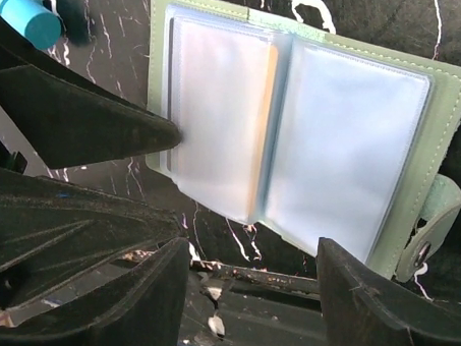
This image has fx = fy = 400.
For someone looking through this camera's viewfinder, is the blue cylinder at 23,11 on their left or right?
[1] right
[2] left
2
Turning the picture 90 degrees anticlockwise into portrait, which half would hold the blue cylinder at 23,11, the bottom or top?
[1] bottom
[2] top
1
